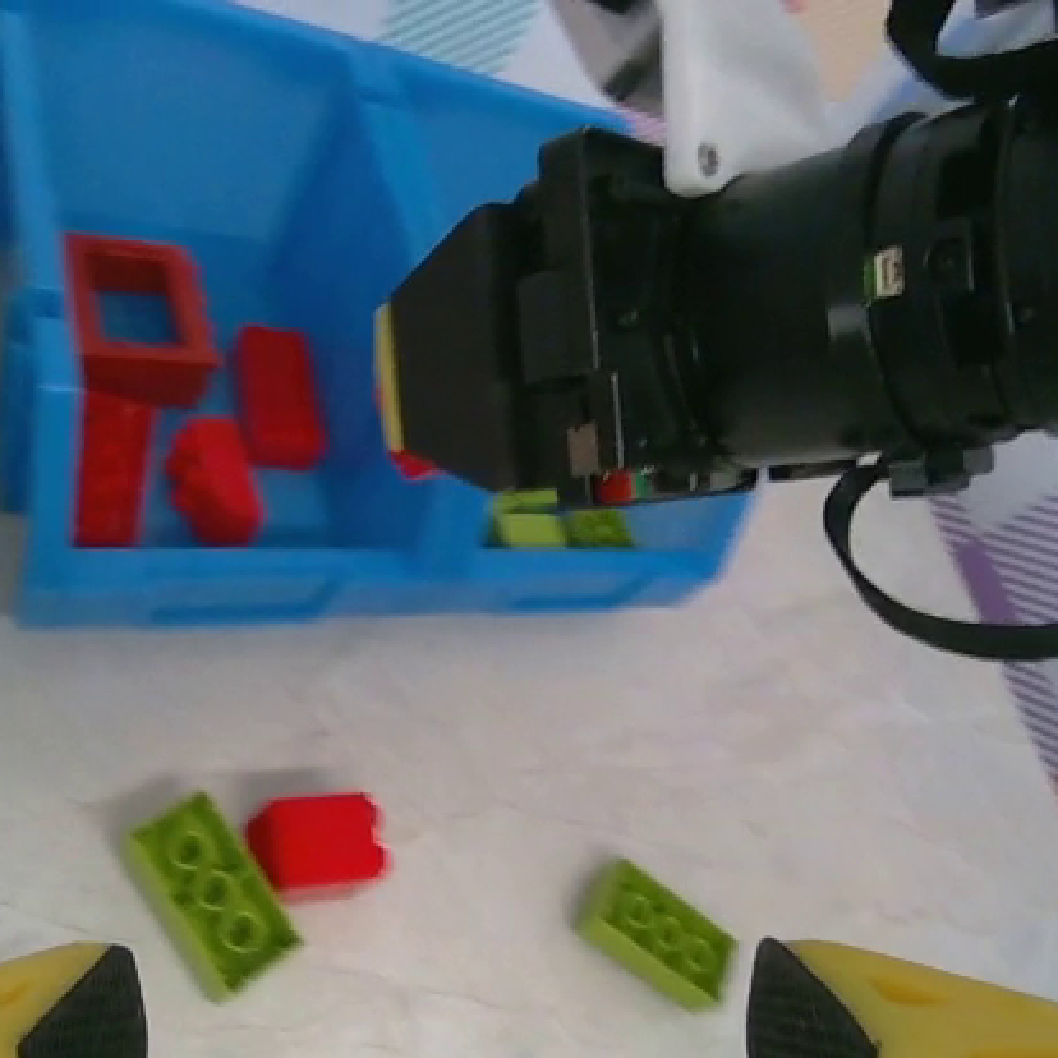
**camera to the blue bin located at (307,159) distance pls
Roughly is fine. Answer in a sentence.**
That's 46 cm.

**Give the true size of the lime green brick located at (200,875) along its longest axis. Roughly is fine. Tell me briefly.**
around 6 cm

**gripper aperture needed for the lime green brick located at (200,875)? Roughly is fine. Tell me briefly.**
roughly 4 cm

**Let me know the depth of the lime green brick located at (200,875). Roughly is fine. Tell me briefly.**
Looks like 34 cm.

